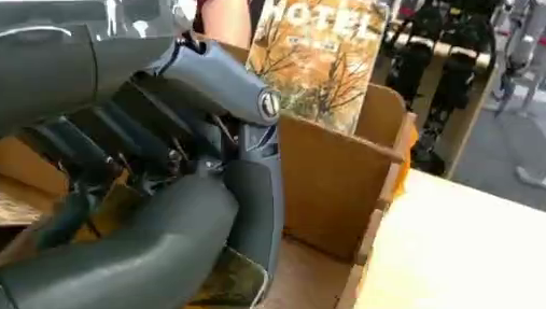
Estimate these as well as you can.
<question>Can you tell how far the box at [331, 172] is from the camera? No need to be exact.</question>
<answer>21 cm</answer>
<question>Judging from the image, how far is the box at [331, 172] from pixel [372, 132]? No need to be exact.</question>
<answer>3 cm</answer>
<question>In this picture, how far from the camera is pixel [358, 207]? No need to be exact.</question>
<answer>21 cm</answer>
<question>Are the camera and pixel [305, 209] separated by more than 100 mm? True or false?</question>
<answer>true</answer>
